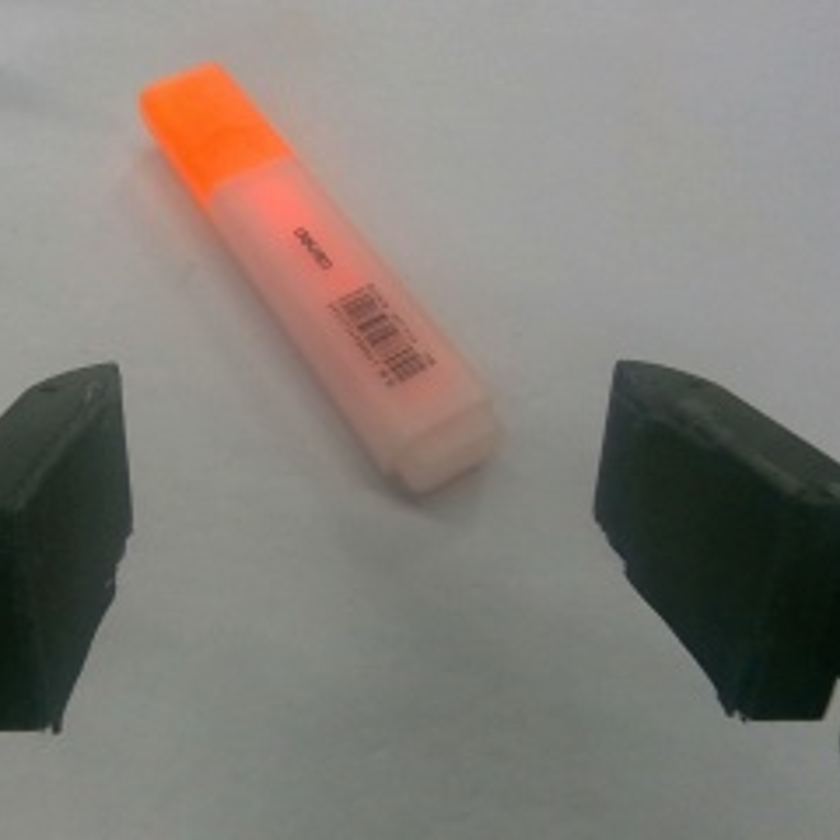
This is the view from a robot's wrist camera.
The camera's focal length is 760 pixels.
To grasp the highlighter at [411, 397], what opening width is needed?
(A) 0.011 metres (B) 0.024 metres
B

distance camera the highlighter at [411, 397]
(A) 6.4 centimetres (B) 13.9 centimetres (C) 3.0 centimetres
B

